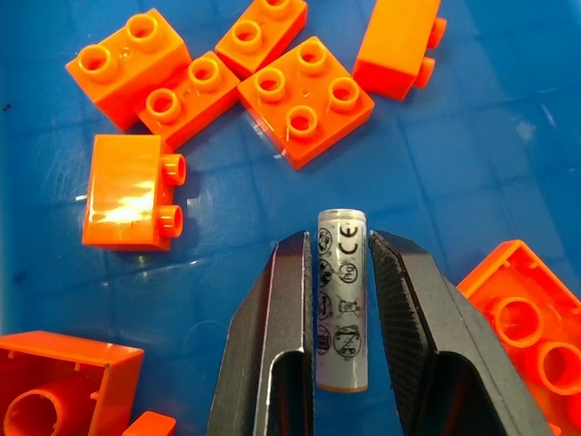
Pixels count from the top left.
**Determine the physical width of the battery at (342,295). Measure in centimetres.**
about 1.3 centimetres

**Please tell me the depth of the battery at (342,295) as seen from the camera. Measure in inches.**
about 3.9 inches

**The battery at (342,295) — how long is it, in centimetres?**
about 5.1 centimetres

